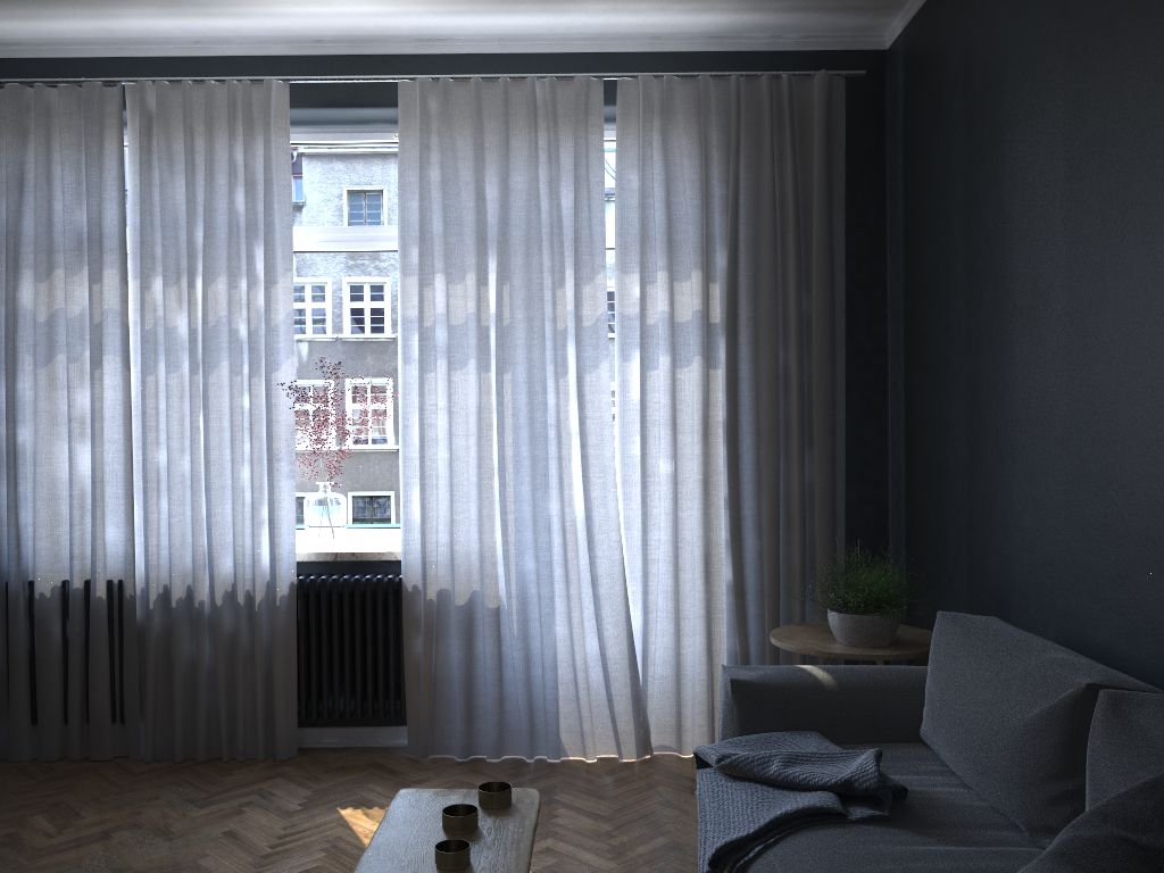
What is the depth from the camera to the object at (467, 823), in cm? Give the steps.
Edges: (502, 781), (439, 869)
Actual size across the view ≈ 21.1 cm
Size in pixels = √((502 − 439)² + (869 − 781)²) = 108 px
Focal length ≈ 1010 px
Distance = focal length × actual size ÷ size in pixels = 1010 × 21.1 ÷ 108 = 197.3 cm
